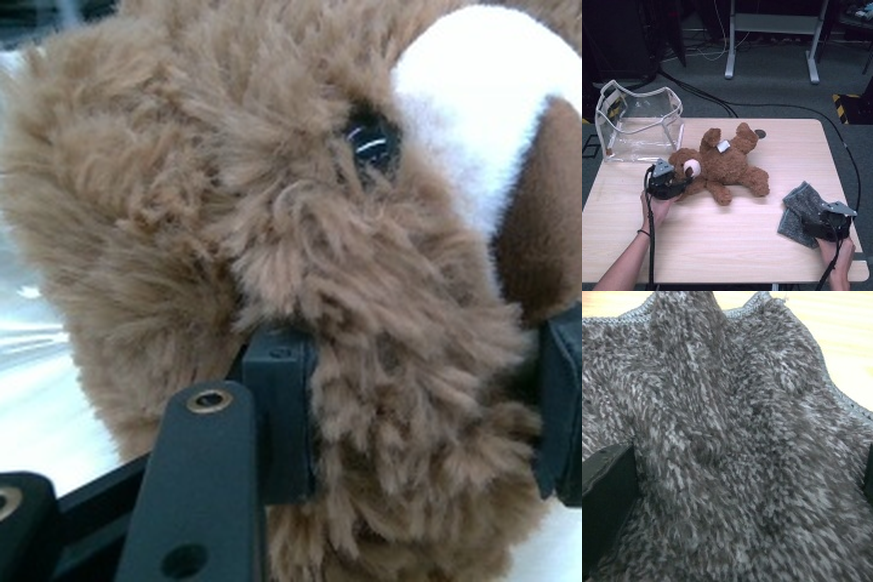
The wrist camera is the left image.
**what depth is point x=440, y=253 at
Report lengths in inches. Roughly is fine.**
3 inches

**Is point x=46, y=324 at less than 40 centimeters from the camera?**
Yep

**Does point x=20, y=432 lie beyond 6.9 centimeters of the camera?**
Yep

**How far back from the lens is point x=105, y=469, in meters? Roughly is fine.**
0.16 meters

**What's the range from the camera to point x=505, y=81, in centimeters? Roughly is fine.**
7 centimeters

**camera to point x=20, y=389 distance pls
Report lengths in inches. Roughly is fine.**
7 inches

